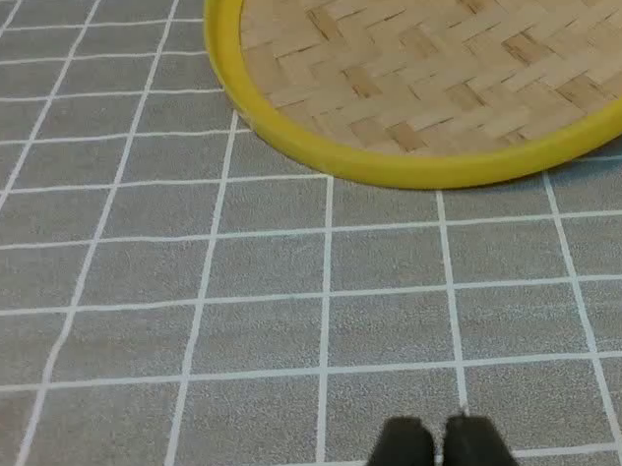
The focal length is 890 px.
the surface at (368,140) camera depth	39 cm
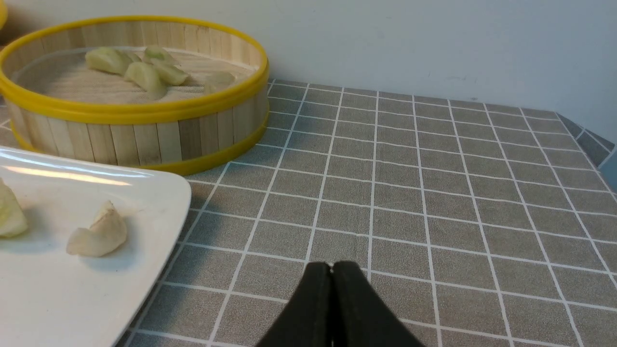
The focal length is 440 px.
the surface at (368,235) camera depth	36 cm
